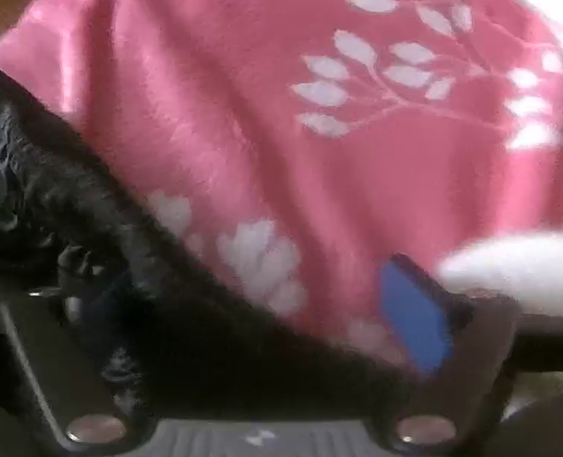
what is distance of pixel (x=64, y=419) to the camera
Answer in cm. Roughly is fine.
6
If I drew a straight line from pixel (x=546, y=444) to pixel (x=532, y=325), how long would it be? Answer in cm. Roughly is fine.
4
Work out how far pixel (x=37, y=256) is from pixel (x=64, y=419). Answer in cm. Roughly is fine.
12
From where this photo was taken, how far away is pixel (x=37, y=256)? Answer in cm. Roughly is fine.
17
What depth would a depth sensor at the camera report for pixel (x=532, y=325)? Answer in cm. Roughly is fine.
9
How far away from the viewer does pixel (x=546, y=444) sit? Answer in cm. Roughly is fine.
6
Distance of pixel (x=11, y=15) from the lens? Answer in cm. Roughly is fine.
106
